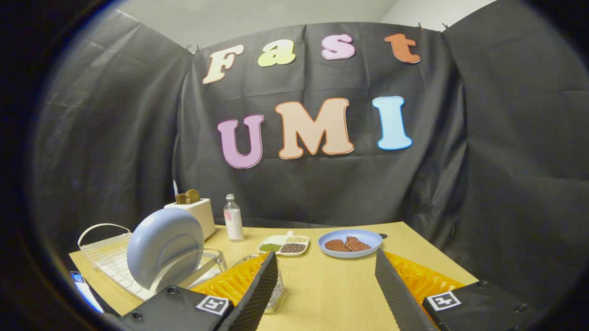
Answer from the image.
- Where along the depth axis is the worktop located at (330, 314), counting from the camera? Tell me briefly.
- About 25.6 centimeters.
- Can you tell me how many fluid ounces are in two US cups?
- There are 16 US fluid ounces in two US cups.
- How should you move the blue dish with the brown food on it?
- Grip it gently by the rim and keep it level so the food doesn't slide off.
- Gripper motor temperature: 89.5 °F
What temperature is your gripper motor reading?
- 89.5 °F
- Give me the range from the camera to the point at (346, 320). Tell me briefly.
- Maybe 23.2 centimeters.
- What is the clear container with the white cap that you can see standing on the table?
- A bottle
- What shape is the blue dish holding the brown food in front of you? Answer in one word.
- Round
